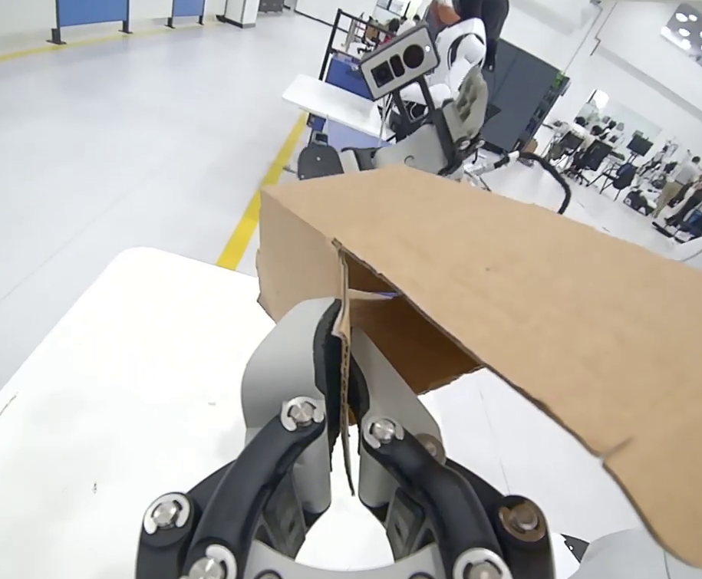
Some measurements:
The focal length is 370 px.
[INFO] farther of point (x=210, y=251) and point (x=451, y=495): point (x=210, y=251)
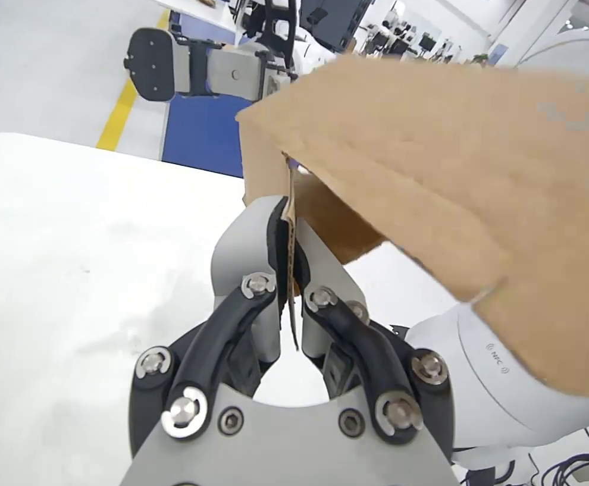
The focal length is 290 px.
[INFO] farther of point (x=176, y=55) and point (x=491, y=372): point (x=491, y=372)
